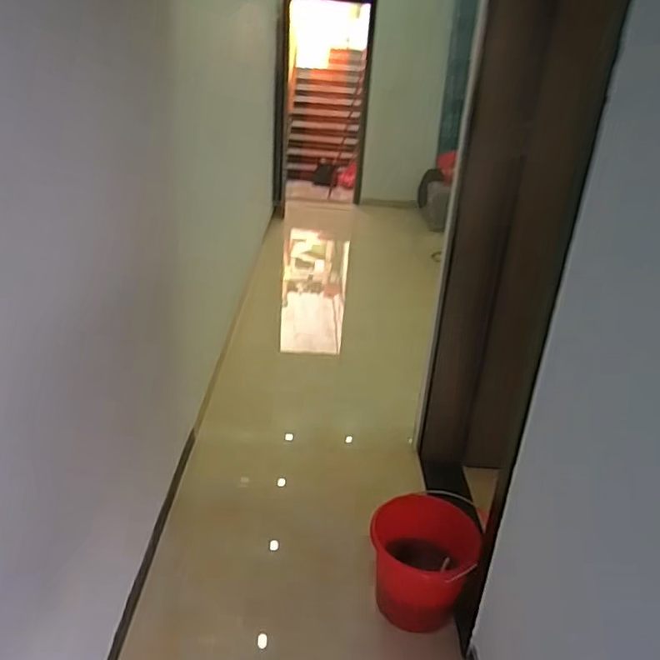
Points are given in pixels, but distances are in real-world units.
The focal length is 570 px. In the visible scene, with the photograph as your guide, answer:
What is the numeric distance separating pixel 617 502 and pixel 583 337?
0.950ft

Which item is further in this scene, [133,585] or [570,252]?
[133,585]

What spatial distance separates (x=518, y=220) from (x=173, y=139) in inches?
48.78

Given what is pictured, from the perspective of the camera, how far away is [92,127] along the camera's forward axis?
4.438ft

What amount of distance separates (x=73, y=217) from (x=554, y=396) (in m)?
1.122

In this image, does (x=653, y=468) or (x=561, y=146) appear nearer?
(x=653, y=468)

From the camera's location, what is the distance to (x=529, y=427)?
1.195 m

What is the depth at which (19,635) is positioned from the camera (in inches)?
44.43

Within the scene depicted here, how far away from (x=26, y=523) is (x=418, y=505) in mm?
1062

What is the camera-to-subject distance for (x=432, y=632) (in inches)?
60.67

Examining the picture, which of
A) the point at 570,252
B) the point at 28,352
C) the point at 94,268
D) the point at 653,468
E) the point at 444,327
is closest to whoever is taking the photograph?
the point at 653,468

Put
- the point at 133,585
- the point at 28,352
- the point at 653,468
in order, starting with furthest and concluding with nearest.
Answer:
the point at 133,585, the point at 28,352, the point at 653,468

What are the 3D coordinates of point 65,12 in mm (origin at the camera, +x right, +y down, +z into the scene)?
(-553, -663, 1190)

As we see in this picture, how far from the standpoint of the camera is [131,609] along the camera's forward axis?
155.4cm

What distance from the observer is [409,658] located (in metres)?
1.476

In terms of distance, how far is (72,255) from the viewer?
1.331 metres

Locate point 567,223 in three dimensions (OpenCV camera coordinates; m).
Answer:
(0.441, -0.198, 1.059)

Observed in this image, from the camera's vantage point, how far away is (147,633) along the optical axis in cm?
143.4

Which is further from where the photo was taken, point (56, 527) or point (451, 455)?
point (451, 455)

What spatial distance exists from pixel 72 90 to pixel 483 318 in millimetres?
1391

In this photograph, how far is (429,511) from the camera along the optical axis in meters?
1.706

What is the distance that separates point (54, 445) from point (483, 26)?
66.43 inches

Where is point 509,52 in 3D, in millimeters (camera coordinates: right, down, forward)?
(529, -816, 1677)
